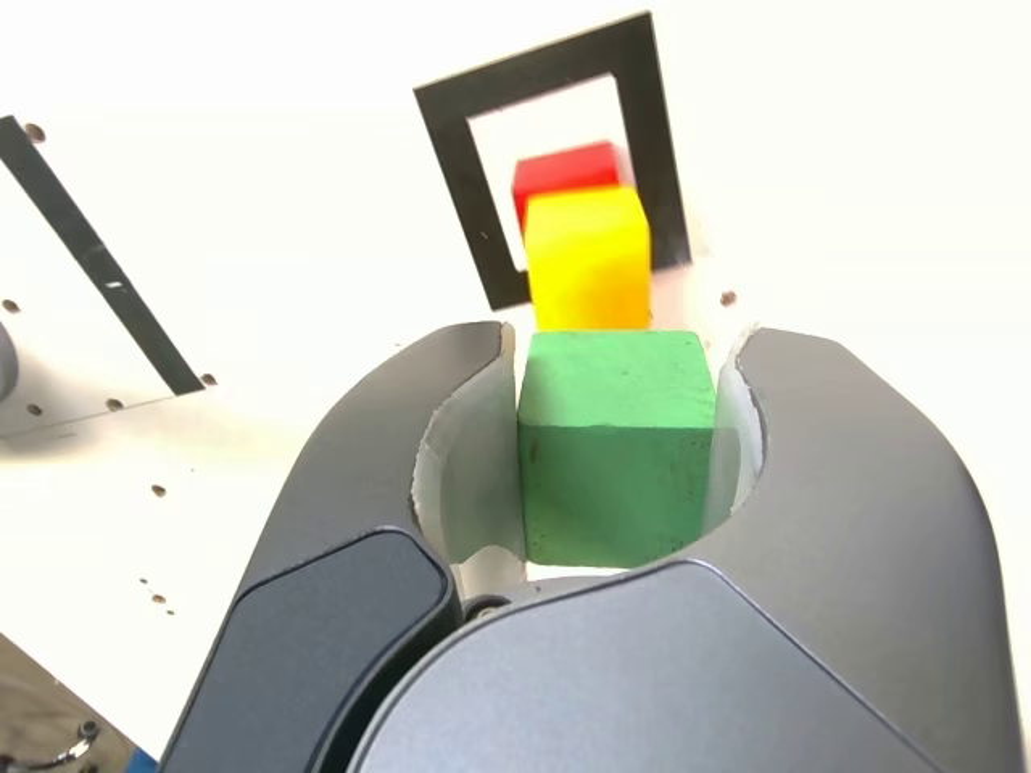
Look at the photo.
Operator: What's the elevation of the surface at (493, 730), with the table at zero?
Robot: Its height is 24.9 centimeters.
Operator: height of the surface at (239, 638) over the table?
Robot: It's 23.8 centimeters up.
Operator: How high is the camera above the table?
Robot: The camera is at 27.6 centimeters.
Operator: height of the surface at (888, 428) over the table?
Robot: Its height is 21.4 centimeters.
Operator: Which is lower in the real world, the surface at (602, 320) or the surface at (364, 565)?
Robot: The surface at (602, 320) is lower.
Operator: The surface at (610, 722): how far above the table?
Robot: Its height is 24.9 centimeters.
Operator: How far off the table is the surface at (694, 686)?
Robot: Its height is 24.6 centimeters.
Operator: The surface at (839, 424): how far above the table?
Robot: Its height is 21.3 centimeters.
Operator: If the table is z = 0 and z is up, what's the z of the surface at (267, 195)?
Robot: It's 0.0 centimeters up.
